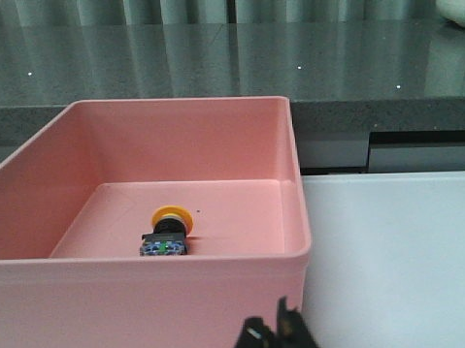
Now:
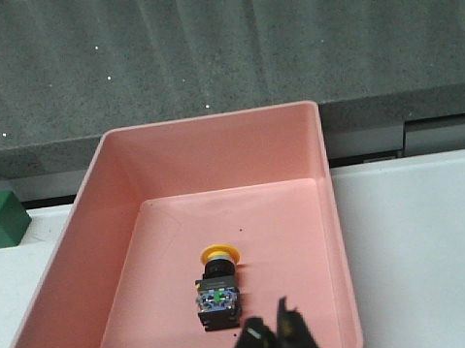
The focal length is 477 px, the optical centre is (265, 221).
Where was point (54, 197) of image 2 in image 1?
hidden
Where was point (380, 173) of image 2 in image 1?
[343, 181]
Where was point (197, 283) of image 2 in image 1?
[144, 237]
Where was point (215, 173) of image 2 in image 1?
[180, 160]
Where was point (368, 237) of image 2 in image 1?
[326, 227]
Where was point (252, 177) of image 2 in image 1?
[217, 171]
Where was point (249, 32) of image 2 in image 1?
[231, 59]
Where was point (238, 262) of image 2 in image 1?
[190, 235]
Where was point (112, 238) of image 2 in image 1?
[60, 196]
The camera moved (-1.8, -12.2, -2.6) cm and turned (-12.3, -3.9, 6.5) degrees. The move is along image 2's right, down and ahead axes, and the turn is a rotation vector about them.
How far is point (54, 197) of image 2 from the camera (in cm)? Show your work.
In image 1: hidden, so can't triangulate
Depth ~ 61.8 cm
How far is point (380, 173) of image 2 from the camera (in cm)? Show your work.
In image 1: (343, 181)
Lens distortion: small
Without the rotation = (343, 181) rotated by (12.3, 3.9, -6.5) degrees = (370, 62)
Shift in y = 62 - 173 = -111 px
Pixels from centre = 62 - 221 = -159 px
Depth = (focal length * move down - pixels from centre * move ahead) / shift = (477 * (-12.2) - (-159) * (-2.6)) / (-111) = (-5819.4 - 413.4) / (-111) = -6232.8 / (-111) = 56.2 cm
